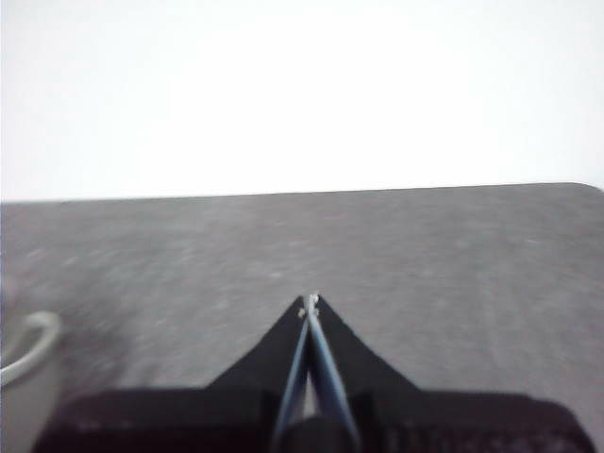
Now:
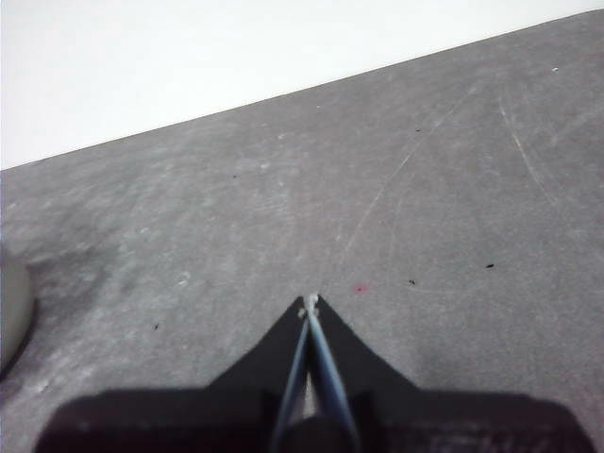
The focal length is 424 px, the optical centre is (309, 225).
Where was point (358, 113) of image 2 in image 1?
[363, 235]
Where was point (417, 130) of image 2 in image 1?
[412, 272]
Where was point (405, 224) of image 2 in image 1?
hidden
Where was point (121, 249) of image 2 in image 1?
[142, 335]
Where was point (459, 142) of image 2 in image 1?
[445, 296]
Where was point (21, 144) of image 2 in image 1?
[48, 183]
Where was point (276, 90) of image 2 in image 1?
[293, 185]
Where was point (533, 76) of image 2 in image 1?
[514, 241]
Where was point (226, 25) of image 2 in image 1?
[262, 127]
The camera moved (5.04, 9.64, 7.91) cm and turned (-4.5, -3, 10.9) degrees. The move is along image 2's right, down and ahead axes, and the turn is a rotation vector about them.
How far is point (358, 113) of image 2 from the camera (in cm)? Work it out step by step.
Match in image 1: (363, 235)
Lens distortion: small
Without the rotation = (363, 235) rotated by (4.5, 3, -10.9) degrees = (384, 189)
Disparity in y = 189 - 113 = 76 px
Pixels from centre = 189 - 225 = -36 px
Depth = (focal length · move down - pixels from centre · move ahead) / disparity = (424 · 9.64 - (-36) · 7.91) / 76 = (4087.36 - (-284.76)) / 76 = 4372.12 / 76 = 57.5 cm
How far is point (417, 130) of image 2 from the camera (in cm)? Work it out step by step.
Match in image 1: (412, 272)
Lens distortion: small
Without the rotation = (412, 272) rotated by (4.5, 3, -10.9) degrees = (439, 217)
Disparity in y = 217 - 130 = 87 px
Pixels from centre = 217 - 225 = -8 px
Depth = (focal length · move down - pixels from centre · move ahead) / disparity = (424 · 9.64 - (-8) · 7.91) / 87 = (4087.36 - (-63.28)) / 87 = 4150.64 / 87 = 47.7 cm
